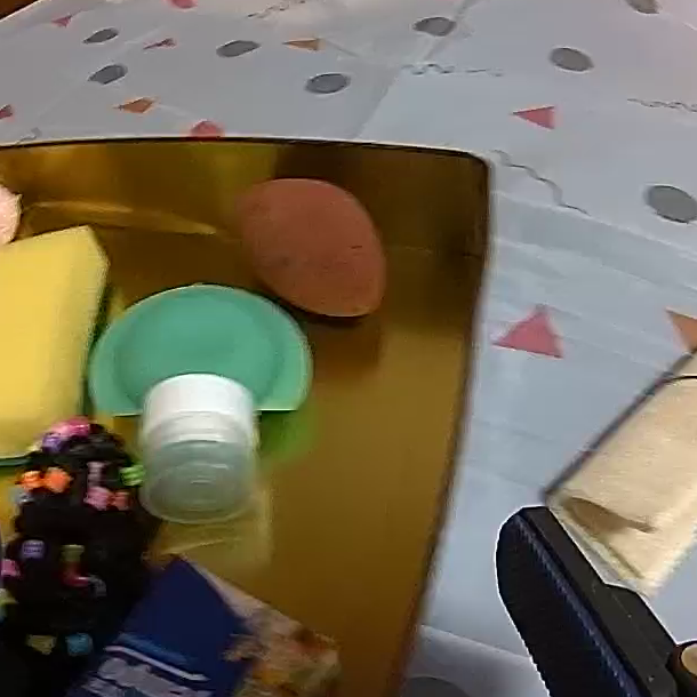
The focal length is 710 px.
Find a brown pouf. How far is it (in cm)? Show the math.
Position in the image: (312, 238)
Edge pixels: (246, 248), (382, 248)
Span in pixels = 382 − 246 = 136 px
Real span ≈ 5.2 cm
Distance = focal length × real span / span in pixels = 710 × 5.2 / 136 = 27.1 cm
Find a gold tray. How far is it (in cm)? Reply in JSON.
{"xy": [338, 547], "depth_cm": 21.1}
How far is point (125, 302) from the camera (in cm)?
31.1
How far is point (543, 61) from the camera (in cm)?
42.7
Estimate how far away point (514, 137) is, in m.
0.359
